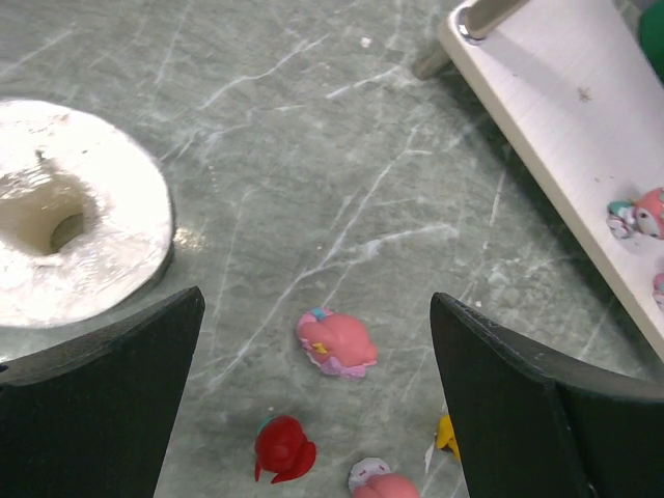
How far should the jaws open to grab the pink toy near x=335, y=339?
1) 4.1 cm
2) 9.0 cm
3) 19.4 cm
1
